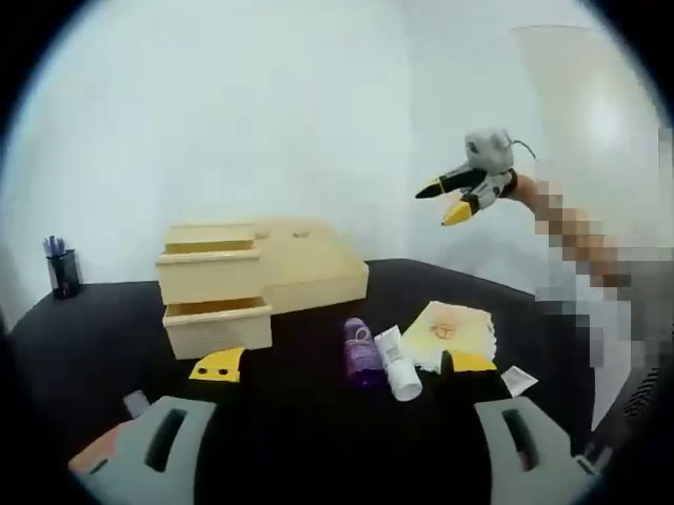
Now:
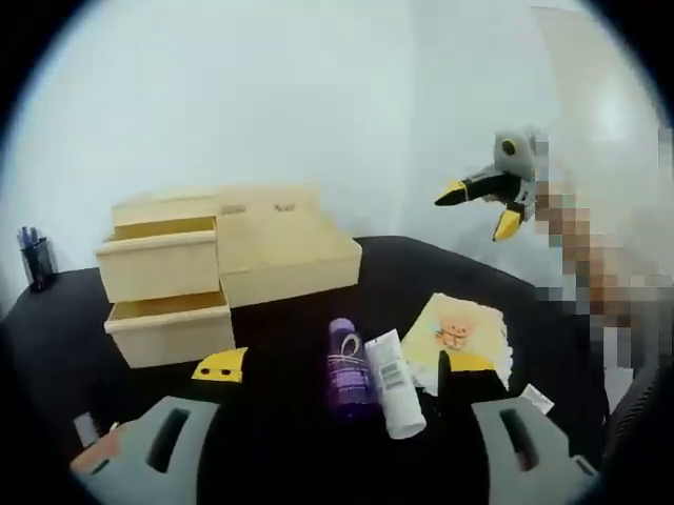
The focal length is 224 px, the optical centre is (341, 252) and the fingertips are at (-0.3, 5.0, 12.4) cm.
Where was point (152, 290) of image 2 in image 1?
[203, 295]
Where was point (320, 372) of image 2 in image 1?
[340, 353]
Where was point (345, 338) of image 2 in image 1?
[358, 329]
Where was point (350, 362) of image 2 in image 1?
[362, 343]
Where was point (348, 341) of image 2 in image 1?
[360, 331]
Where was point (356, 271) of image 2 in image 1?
[364, 287]
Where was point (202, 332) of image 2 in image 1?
[246, 328]
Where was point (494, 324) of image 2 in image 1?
[482, 321]
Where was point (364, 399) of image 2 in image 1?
[374, 365]
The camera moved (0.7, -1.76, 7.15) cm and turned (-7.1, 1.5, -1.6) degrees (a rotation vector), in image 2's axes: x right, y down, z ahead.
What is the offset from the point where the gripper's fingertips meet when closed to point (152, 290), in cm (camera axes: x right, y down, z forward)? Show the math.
Same point in image 1: (203, 295)
Lens distortion: too large to triangulate
Depth by eye ~ 14.5 cm
Right of the camera ~ -17.1 cm
Down from the camera ~ 3.5 cm
Offset = (right, down, depth) - fingertips = (-17.1, 3.5, 14.5) - (-0.3, 5.0, 12.4) = (-16.8, -1.5, 2.1) cm
If I closed now, would that point be between the fingertips? no
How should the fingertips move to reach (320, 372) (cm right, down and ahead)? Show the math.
Same point in image 1: (340, 353)
Lens distortion: too large to triangulate
Depth by eye ~ 18.2 cm
Right of the camera ~ -1.9 cm
Down from the camera ~ 11.0 cm
Offset = (right, down, depth) - fingertips = (-1.9, 11.0, 18.2) - (-0.3, 5.0, 12.4) = (-1.6, 6.0, 5.8) cm
If I closed now, would that point be between the fingertips? no
